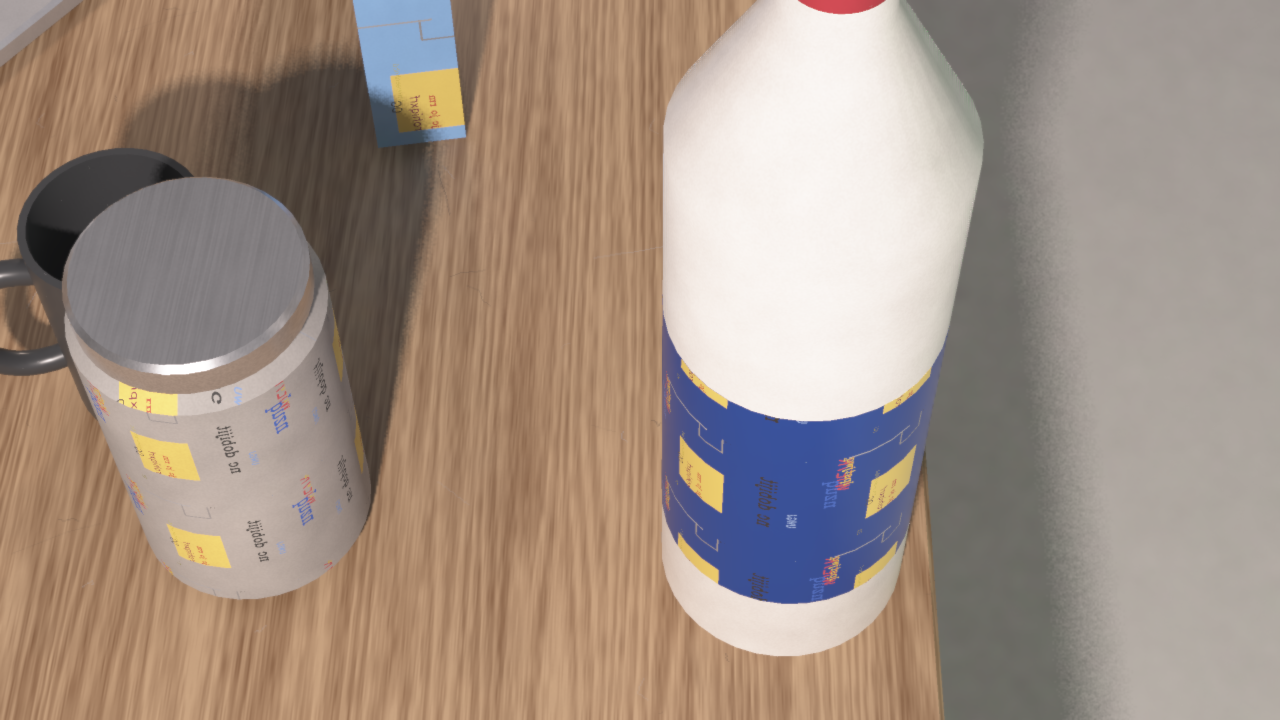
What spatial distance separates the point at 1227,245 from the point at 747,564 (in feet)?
4.007

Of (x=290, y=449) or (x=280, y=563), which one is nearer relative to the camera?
(x=290, y=449)

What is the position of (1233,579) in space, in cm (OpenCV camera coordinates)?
(46.3, 17.1, 161.3)

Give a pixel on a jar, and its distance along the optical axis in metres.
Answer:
(219,384), 0.638 metres

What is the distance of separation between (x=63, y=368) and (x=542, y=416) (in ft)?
0.621

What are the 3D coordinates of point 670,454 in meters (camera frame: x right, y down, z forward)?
(0.010, 0.031, 0.678)

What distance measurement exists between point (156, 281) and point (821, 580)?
23.8cm

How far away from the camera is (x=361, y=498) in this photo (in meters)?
0.749

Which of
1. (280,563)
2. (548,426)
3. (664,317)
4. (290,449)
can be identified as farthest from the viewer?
(548,426)

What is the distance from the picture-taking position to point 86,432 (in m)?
0.791

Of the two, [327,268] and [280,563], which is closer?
[280,563]

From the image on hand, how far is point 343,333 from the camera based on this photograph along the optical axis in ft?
2.677

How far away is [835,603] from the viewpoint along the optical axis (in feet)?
2.324

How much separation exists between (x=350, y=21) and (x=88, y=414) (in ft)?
0.730

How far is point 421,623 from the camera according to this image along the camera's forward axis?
2.440 feet

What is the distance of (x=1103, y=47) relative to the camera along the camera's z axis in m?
1.930

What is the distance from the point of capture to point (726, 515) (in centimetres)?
66.6

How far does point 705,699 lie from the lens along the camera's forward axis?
0.726 m
